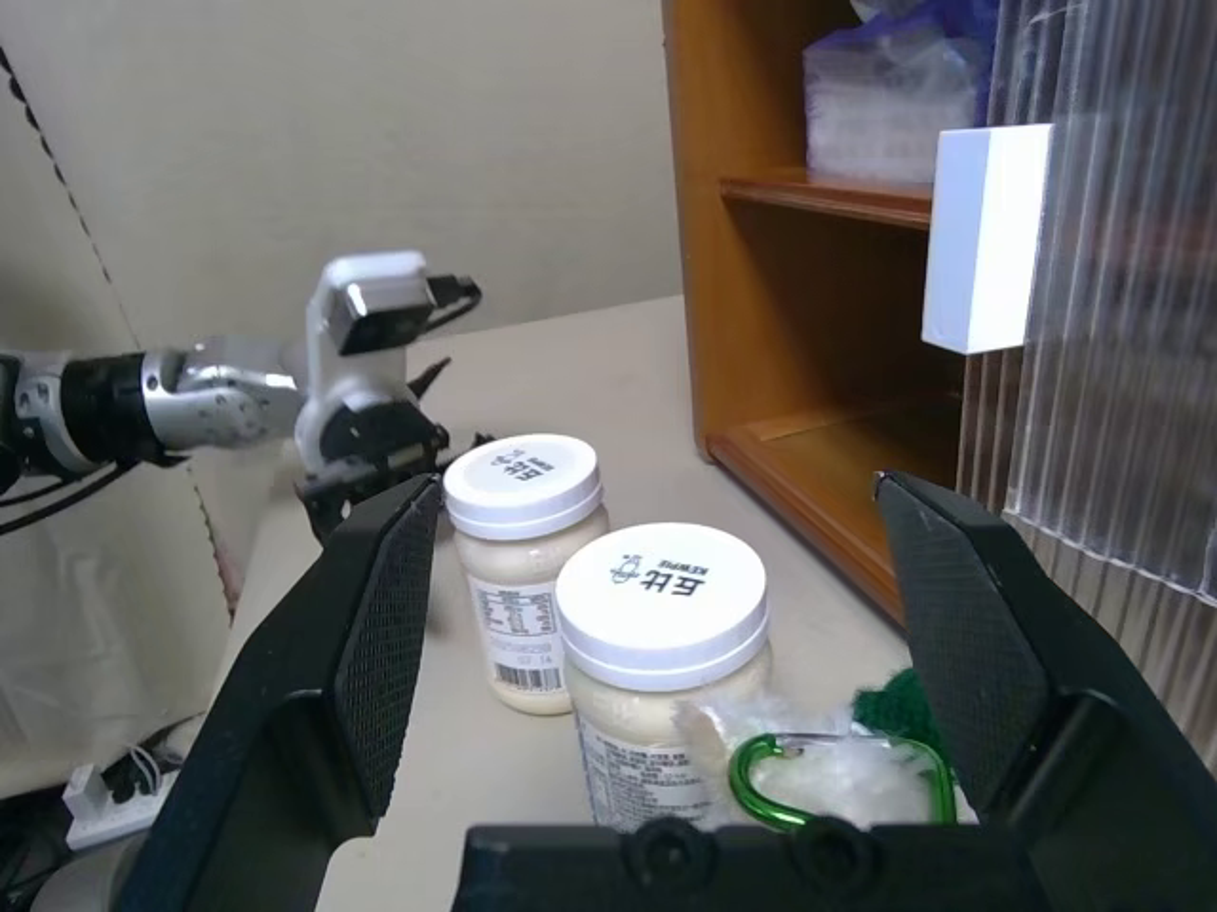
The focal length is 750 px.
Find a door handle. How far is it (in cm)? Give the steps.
Pixel: (984, 236)
Opposite edges: (972, 353), (995, 128)
Size in pixels = sqrt((995 - 972)^2 + (353 - 128)^2) = 226 px
Actual size: about 5.4 cm
Distance = focal length * actual size / size in pixels = 750 * 5.4 / 226 = 17.9 cm
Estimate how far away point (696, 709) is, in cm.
14.7
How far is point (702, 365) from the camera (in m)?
0.41
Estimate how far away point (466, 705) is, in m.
0.29
